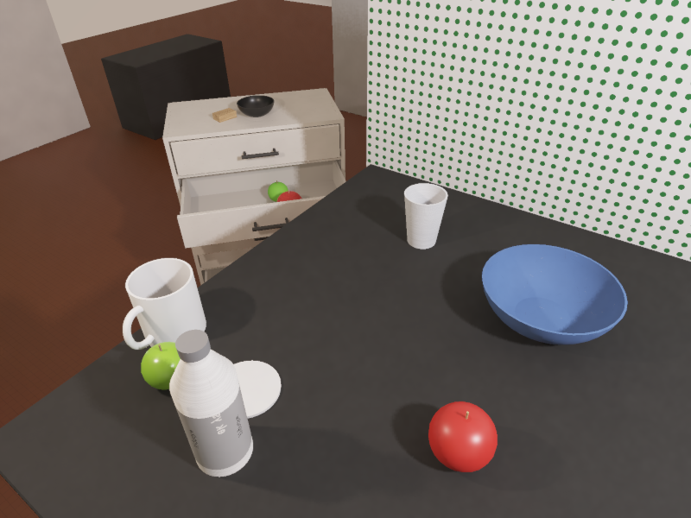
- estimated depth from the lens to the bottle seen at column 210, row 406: 0.478 m.
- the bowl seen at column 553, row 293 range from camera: 0.771 m.
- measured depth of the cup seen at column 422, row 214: 0.825 m.
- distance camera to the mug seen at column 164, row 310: 0.655 m.
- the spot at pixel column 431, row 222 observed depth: 0.838 m.
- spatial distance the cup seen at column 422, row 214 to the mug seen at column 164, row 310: 0.429 m.
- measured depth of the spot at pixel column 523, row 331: 0.660 m.
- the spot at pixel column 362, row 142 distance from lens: 2.692 m.
